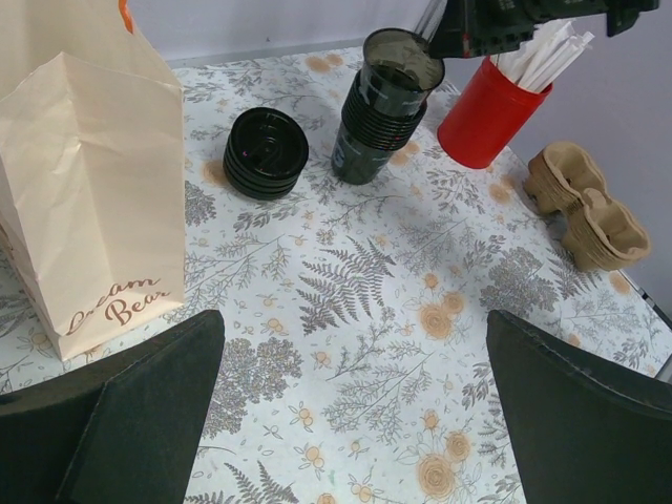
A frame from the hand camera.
The scene depth at the paper bag at <84, 189> is 282 mm.
The scene depth at point <307, 254> is 531 mm.
The scene depth at point <381, 67> is 470 mm.
The scene depth at point <363, 116> is 507 mm.
The scene depth at point <570, 432> is 88 mm.
